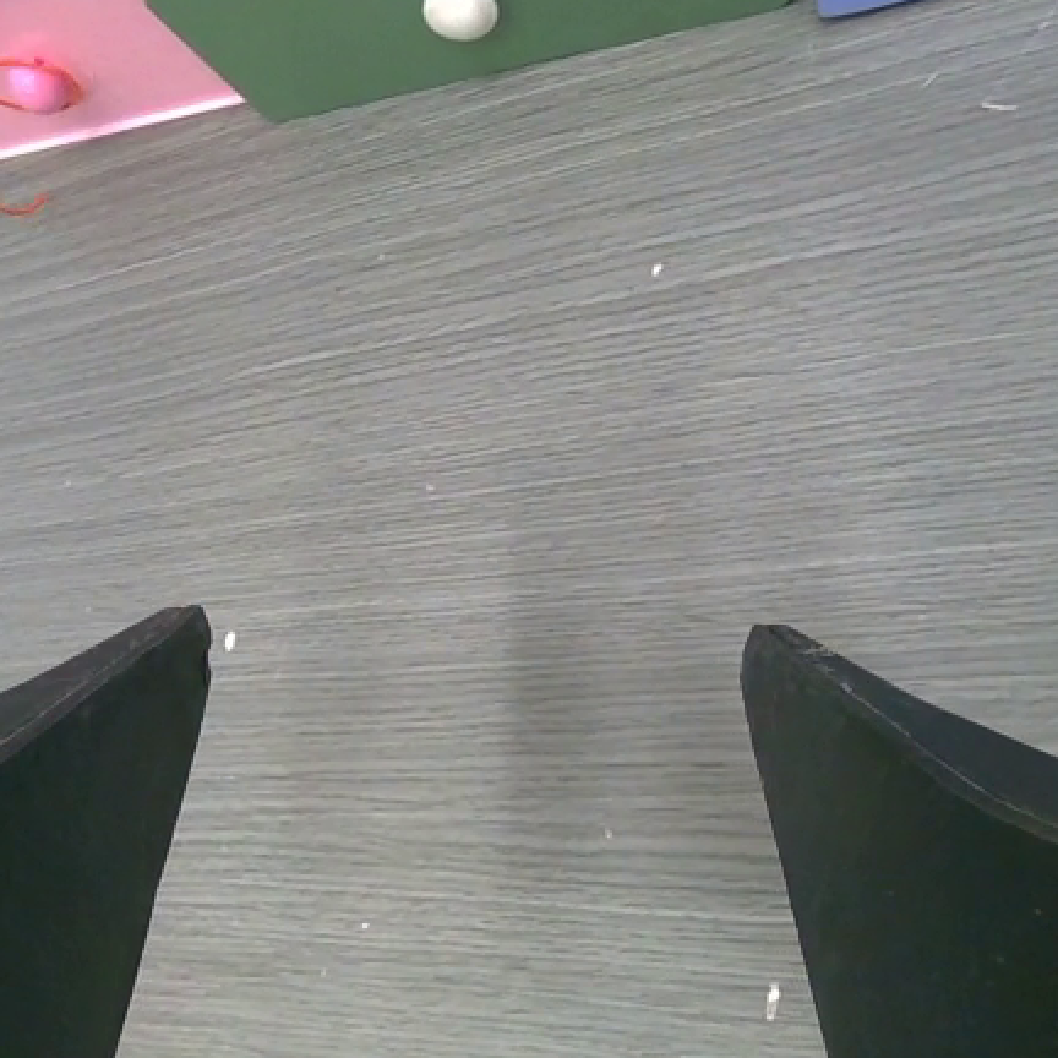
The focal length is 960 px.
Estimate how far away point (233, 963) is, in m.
0.281
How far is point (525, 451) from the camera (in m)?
0.279
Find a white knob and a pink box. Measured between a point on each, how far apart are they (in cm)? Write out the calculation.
White knob: pixel (461, 8), depth ~ 27.1 cm
Pink box: pixel (69, 11), depth ~ 30.6 cm
Difference across the image ~ 12.9 cm
Depth difference = 30.6 - 27.1 = 3.5 cm
Total distance = sqrt(difference across the image**2 + depth difference**2) = sqrt(12.9**2 + 3.5**2) = 13.4 cm
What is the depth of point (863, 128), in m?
0.260
